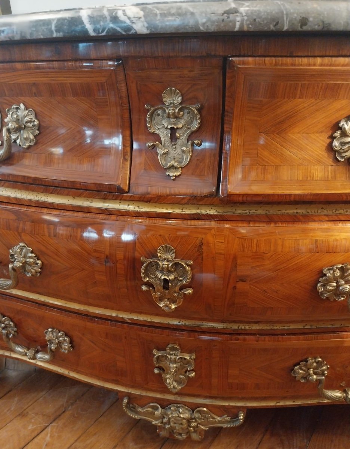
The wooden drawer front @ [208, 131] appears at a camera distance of 24.6 inches.
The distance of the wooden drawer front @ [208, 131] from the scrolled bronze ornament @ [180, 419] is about 19.1 inches.
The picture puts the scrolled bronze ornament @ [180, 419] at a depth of 30.0 inches.
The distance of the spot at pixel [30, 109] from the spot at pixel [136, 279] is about 11.9 inches.
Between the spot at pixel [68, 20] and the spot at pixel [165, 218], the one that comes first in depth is the spot at pixel [68, 20].
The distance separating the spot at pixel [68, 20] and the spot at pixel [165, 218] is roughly 11.6 inches.
